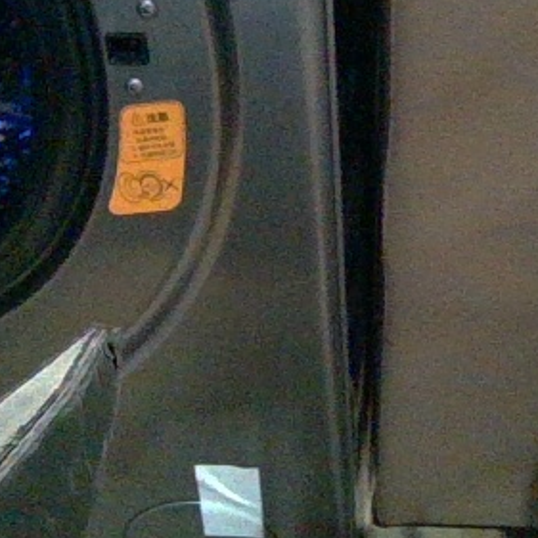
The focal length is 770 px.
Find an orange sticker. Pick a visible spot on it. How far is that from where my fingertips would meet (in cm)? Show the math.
Where the fingertips would meet: pixel (408, 339), depth ≈ 10.0 cm
Orange sticker: pixel (150, 169), depth ≈ 34.0 cm
Forward = object depth - fingertip depth = 34.0 - 10.0 = 24.0 cm
Right of the fingertips ≈ -9.6 cm
Down from the fingertips ≈ -2.2 cm
Total distance = √(forward² + right² + down²) = √(24.0² + (-9.6)² + (-2.2)²) = 25.9 cm
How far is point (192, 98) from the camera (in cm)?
32.0
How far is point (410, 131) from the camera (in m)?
0.34
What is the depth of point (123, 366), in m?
0.40
